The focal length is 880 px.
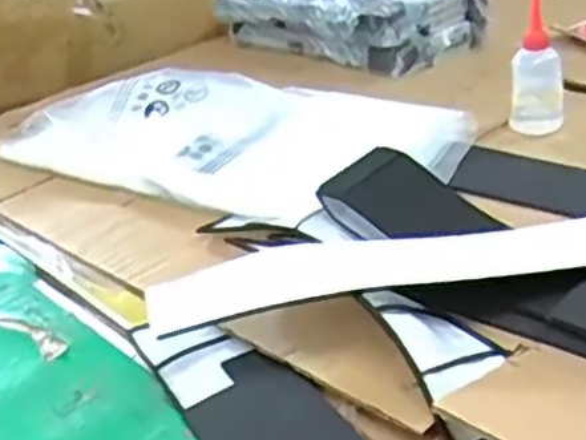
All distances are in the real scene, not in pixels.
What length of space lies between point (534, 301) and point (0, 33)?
1.04m

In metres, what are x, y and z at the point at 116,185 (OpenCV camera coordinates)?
(-0.214, -0.042, 1.066)

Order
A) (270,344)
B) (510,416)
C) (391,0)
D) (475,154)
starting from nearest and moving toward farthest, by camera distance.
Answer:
(510,416)
(270,344)
(475,154)
(391,0)

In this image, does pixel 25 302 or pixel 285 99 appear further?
pixel 285 99

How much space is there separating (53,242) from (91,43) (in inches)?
23.23

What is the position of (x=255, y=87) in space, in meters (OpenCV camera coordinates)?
(-0.048, -0.172, 1.144)

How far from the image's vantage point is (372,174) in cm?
84.9

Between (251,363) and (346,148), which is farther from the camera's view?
(346,148)

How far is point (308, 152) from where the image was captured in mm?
1037

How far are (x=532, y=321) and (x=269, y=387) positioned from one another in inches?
8.76

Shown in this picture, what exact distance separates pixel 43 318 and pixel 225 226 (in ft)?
0.67

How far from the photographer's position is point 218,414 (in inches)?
27.04

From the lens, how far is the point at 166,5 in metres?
1.45

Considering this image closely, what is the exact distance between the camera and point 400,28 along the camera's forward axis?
1.24 metres

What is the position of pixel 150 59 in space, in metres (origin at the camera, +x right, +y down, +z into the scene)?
(-0.241, -0.272, 1.495)

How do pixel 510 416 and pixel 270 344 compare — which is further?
pixel 270 344

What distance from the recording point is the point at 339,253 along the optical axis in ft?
2.70

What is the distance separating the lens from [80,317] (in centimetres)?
83.3

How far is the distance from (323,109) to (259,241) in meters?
0.28

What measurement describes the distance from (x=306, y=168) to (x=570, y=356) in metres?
0.42

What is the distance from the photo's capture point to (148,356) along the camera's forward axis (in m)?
0.76

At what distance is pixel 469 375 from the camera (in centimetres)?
64.5

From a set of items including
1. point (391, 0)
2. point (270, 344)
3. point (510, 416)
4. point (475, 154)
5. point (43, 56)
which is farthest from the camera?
point (43, 56)
